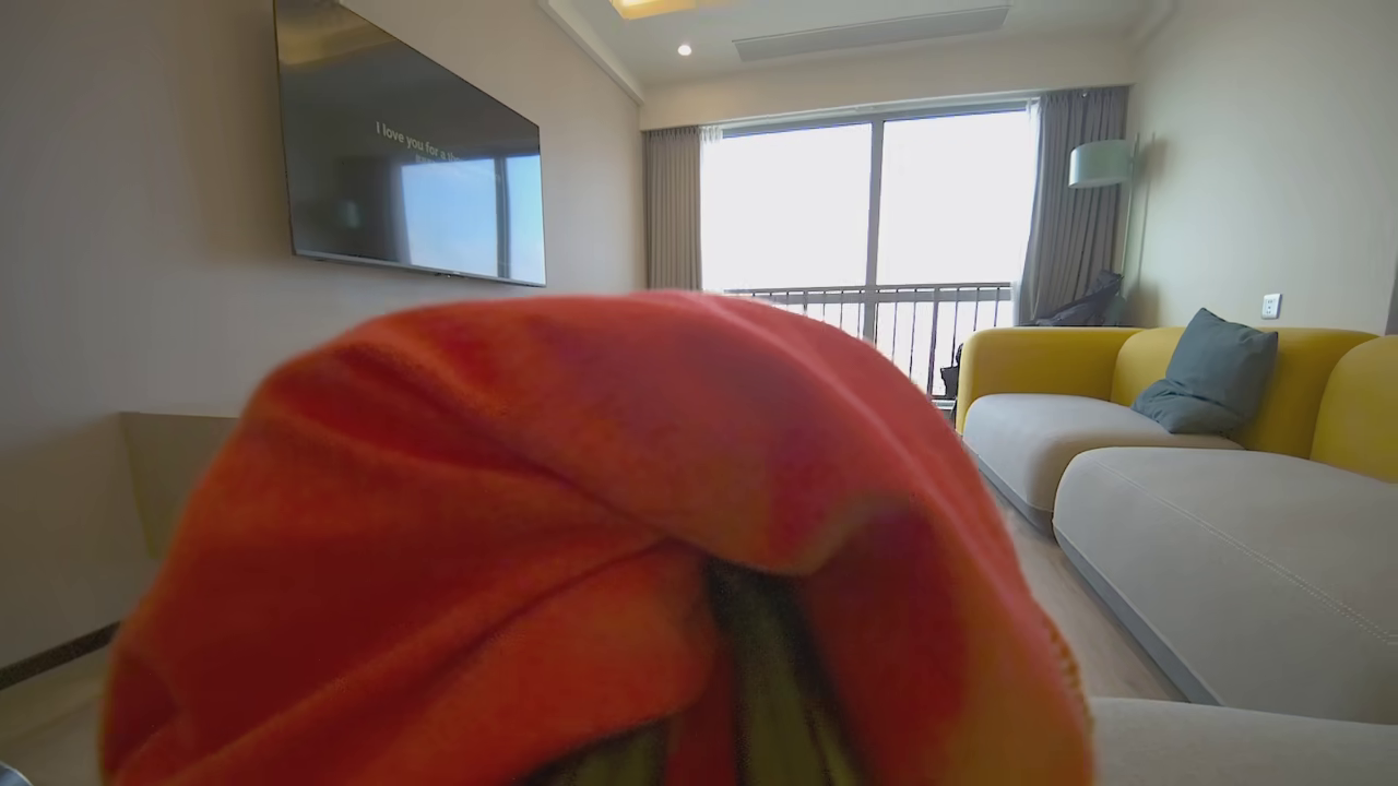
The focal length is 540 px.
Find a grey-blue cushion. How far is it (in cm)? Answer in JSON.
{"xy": [1206, 396], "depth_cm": 151.9}
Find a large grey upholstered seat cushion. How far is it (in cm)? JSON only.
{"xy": [1235, 542], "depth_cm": 80.6}
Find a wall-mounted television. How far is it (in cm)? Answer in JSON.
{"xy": [415, 170], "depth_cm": 186.8}
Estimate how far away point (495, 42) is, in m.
2.44
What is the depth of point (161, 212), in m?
1.23
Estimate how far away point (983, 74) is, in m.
3.45
